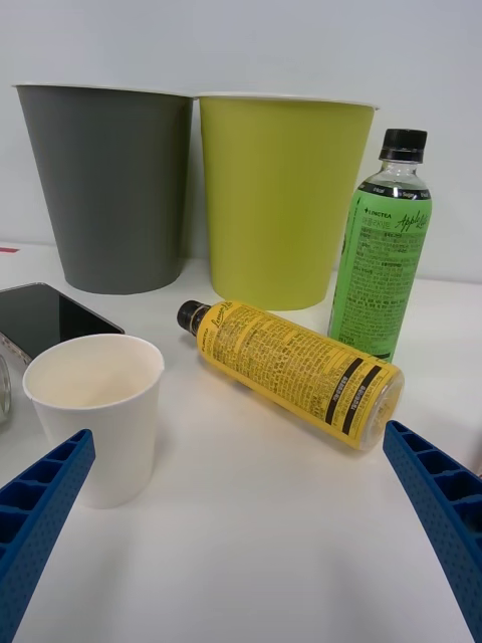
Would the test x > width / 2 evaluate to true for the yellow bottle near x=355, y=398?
yes

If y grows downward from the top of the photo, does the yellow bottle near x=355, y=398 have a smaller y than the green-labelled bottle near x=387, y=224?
no

